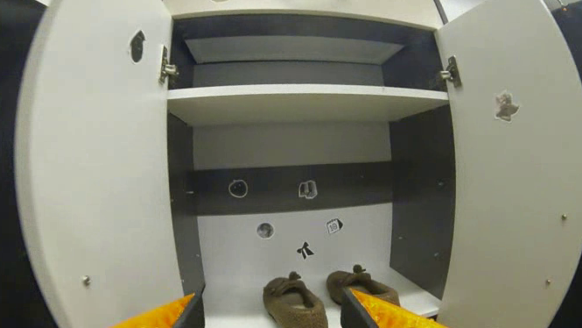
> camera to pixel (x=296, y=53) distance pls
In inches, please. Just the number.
21.9
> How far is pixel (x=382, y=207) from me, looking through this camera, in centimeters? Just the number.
66.9
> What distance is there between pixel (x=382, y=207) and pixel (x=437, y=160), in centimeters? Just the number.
23.6
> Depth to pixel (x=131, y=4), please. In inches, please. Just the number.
7.8
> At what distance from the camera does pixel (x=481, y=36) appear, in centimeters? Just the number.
30.2
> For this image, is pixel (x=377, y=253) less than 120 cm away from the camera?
Yes
